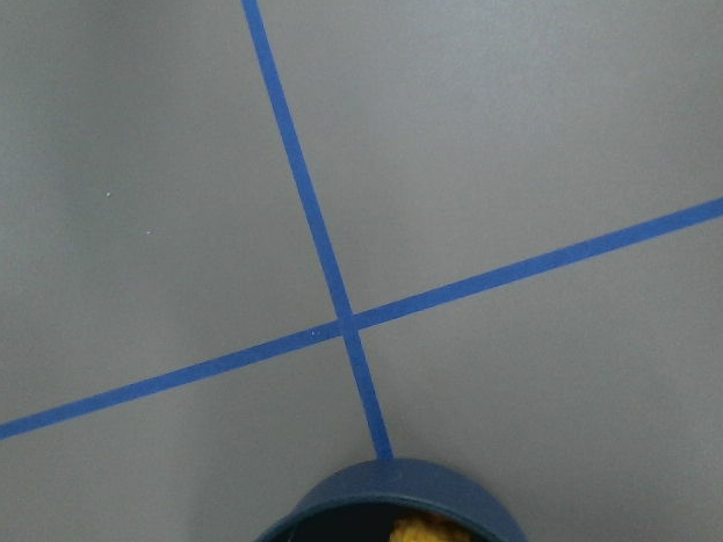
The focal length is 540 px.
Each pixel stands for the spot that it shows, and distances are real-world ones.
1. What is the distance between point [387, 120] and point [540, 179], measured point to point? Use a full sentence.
A string stretched from point [387, 120] to point [540, 179] would measure 101 millimetres.
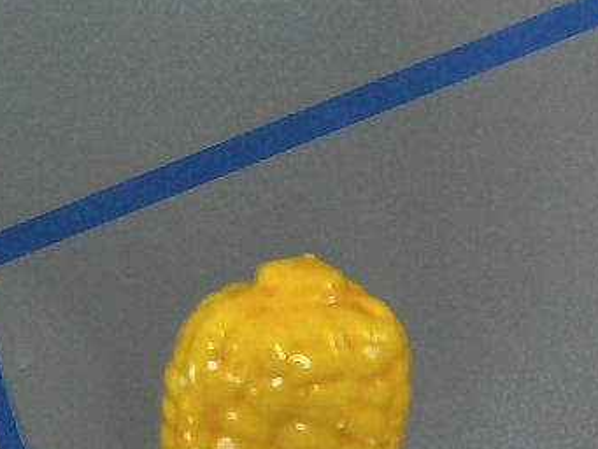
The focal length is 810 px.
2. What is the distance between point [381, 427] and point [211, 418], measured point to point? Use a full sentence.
A string stretched from point [381, 427] to point [211, 418] would measure 30 millimetres.
